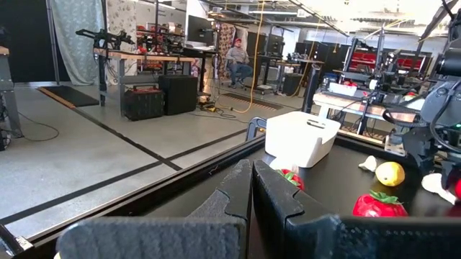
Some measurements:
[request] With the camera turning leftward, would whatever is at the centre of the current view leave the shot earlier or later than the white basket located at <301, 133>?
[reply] later
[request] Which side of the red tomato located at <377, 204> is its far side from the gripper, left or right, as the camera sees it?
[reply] right
